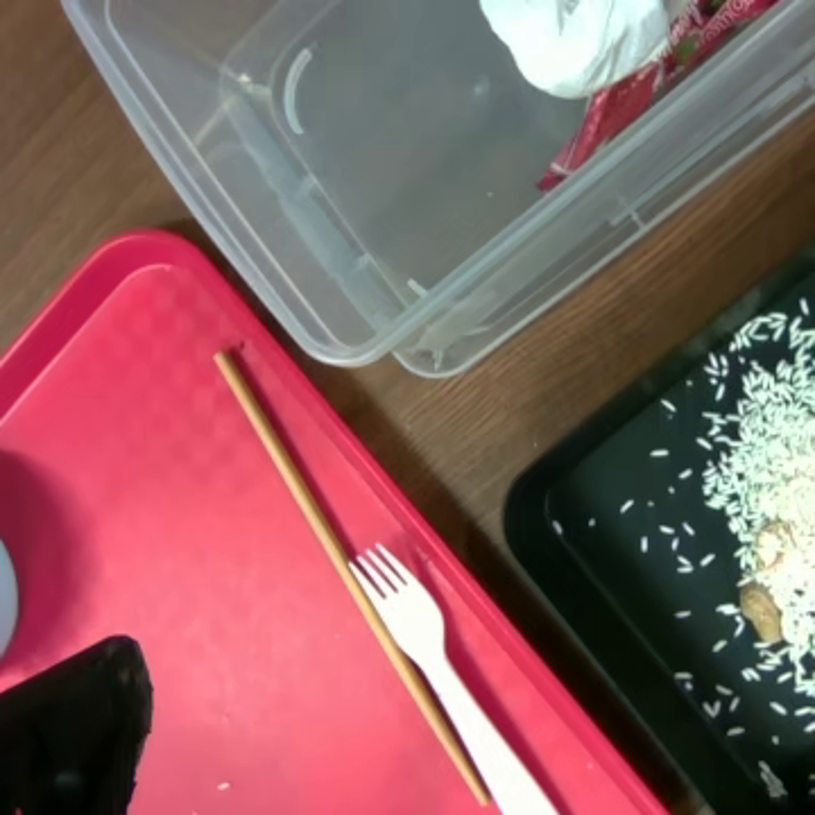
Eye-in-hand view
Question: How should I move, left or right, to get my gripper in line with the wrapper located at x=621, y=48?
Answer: right

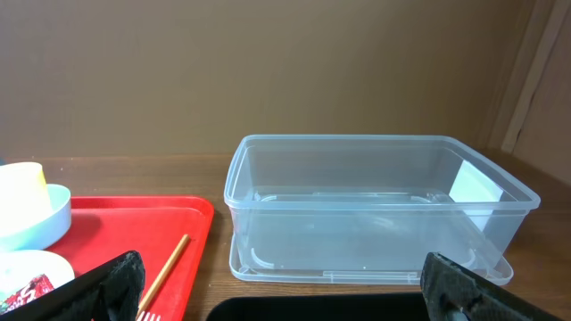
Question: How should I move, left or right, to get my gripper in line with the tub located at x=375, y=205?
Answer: right

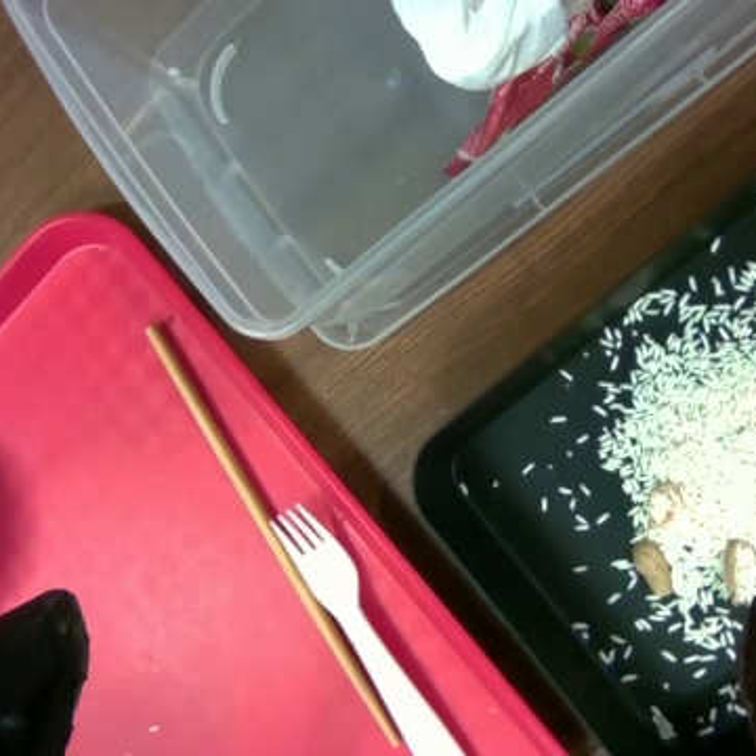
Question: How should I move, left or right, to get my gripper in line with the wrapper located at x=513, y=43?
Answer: right

